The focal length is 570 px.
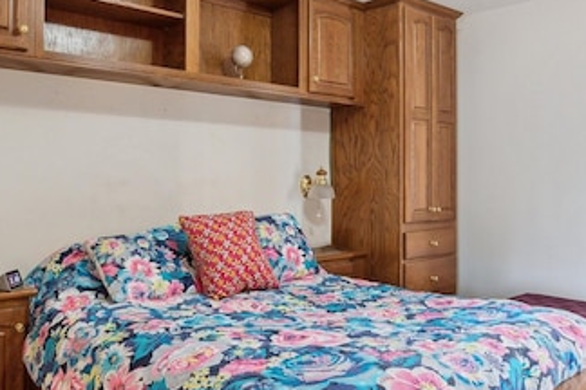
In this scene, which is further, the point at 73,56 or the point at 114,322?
the point at 73,56

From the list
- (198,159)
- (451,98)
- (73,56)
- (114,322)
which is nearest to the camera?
(114,322)

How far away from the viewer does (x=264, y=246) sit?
10.0 feet

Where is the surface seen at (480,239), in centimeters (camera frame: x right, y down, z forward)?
(138, 32, 416)

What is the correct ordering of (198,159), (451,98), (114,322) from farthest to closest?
1. (451,98)
2. (198,159)
3. (114,322)

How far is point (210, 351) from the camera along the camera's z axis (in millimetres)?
1702

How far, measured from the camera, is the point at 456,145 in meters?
4.17

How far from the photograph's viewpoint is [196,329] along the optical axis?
1985mm

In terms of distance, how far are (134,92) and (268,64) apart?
925 mm

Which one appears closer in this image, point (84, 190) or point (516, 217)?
point (84, 190)

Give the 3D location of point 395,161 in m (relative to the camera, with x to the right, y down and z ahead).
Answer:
(0.66, -0.22, 3.61)

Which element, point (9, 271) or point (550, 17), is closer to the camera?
point (9, 271)

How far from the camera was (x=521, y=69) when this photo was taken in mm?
3868

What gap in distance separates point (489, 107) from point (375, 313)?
7.73 ft

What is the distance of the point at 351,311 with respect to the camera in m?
2.33

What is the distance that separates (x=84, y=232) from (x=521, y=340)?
7.12 feet

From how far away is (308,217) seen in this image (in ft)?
13.0

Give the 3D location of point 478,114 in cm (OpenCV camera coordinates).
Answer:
(136, -59, 411)

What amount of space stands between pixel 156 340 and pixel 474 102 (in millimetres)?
3114

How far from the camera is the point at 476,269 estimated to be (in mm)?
4179

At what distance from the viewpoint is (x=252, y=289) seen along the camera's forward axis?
277 cm

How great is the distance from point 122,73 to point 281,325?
4.93 feet

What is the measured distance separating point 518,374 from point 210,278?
145 cm
